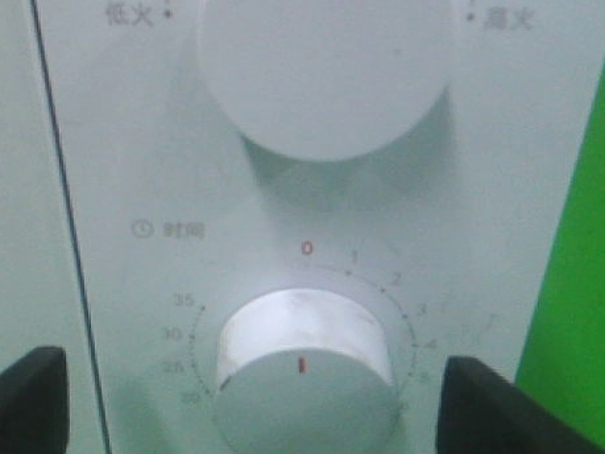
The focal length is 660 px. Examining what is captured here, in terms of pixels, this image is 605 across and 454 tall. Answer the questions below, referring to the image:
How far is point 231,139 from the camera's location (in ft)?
0.37

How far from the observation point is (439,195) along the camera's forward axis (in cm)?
12.2

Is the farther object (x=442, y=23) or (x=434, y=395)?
(x=434, y=395)

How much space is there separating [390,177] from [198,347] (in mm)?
54

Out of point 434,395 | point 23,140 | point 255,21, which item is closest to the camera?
point 255,21

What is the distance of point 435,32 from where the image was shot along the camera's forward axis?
0.299 feet

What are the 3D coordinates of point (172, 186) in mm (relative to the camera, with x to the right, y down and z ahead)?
(-24, -7, 118)

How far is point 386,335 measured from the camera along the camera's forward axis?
138 mm

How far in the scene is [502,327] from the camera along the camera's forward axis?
0.14 m

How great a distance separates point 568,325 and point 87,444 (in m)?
0.22

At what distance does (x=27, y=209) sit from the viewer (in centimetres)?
12.0

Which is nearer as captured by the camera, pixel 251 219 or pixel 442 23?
pixel 442 23

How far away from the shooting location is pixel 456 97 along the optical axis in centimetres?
11.2

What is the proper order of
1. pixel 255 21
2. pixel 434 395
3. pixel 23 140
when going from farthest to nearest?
1. pixel 434 395
2. pixel 23 140
3. pixel 255 21

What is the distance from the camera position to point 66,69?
107 mm

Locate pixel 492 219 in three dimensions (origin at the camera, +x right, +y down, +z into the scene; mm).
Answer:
(35, -1, 126)

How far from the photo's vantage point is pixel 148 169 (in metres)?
0.12

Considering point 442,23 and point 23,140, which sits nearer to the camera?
point 442,23

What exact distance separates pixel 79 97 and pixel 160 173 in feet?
0.06

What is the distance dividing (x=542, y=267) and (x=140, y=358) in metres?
0.08

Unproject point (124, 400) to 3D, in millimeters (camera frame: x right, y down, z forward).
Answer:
(-39, 38, 144)

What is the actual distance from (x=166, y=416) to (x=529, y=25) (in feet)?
0.35
